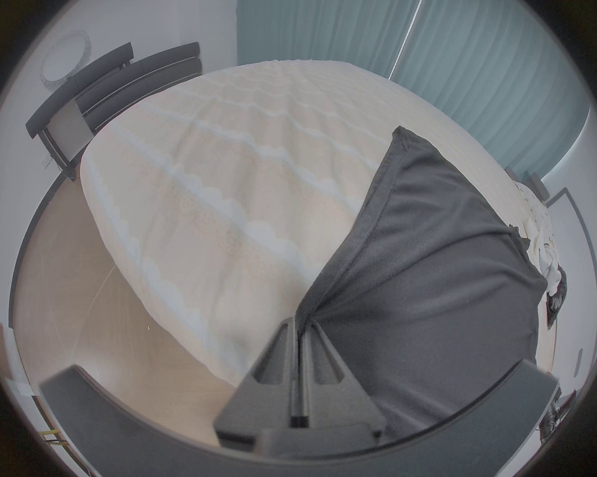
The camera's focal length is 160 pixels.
**What depth does the camera see the spot at pixel 303,261 at? In mm, please. Digits only.**
113

**What depth does the camera see the spot at pixel 356,152 at? In mm, please. Digits only.**
181

**Which one is more in the foreground, the spot at pixel 233,255 or the spot at pixel 170,135?**
spot at pixel 233,255

**Depth reading at the spot at pixel 233,277? In mm, please. Digits only.**
101

**Which of the spot at pixel 375,102 and the spot at pixel 404,168 is the camera farther from?**
spot at pixel 375,102

**how far the spot at pixel 170,135 from the spot at pixel 233,255
In mm, please. Digits only.**
199

